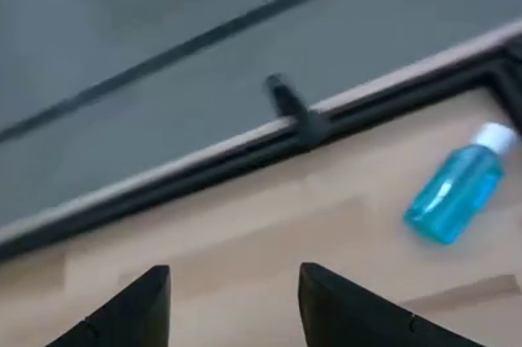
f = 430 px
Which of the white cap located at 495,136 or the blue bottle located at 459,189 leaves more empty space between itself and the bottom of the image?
the white cap

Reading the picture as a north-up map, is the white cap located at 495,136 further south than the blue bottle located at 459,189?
no

